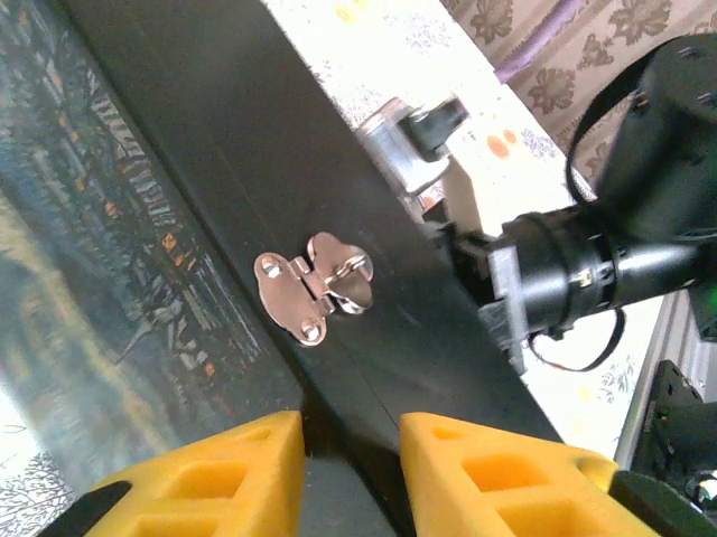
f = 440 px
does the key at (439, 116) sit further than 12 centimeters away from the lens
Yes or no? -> Yes
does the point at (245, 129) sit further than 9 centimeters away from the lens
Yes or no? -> Yes
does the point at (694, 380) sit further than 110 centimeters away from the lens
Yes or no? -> No
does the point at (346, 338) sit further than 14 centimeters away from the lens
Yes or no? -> No
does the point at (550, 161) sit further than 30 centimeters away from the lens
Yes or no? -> Yes
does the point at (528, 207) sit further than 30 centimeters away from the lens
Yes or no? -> Yes
